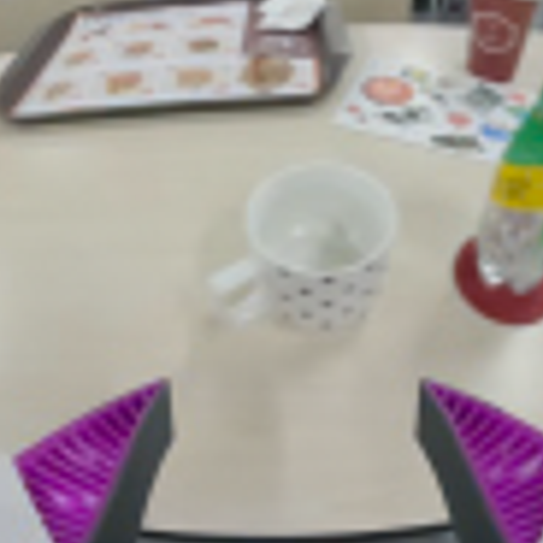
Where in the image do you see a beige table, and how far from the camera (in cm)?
column 50, row 280, 38.7 cm

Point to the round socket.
I can't see the round socket here.

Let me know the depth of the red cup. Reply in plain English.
Close to 45.5 cm.

